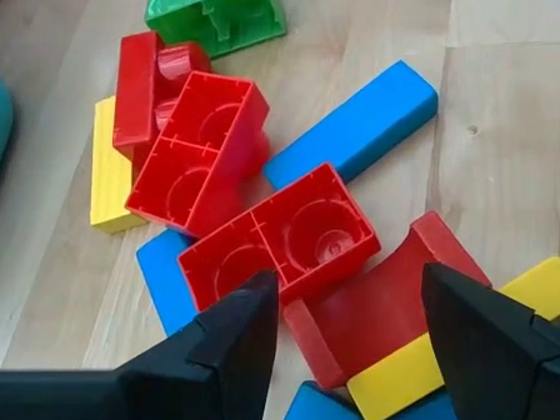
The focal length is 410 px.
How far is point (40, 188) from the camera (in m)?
0.226
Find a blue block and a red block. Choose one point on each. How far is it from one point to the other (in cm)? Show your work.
Blue block: pixel (386, 110), depth ≈ 16.0 cm
Red block: pixel (304, 235), depth ≈ 14.9 cm
Offset in the image plane ≈ 5.9 cm
Depth offset = 16.0 - 14.9 = 1.1 cm
Straight-line distance = sqrt(offset in the image plane^2 + depth offset^2) = sqrt(5.9^2 + 1.1^2) = 6.0 cm
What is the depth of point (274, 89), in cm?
19.9
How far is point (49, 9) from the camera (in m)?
0.281
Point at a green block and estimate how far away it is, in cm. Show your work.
Location: (229, 20)
Opposite edges: (146, 25), (285, 25)
Size in the image = 285 - 146 = 139 px
True size ≈ 6.8 cm
Depth = focal length * true size / size in the image = 410 * 6.8 / 139 = 20.1 cm
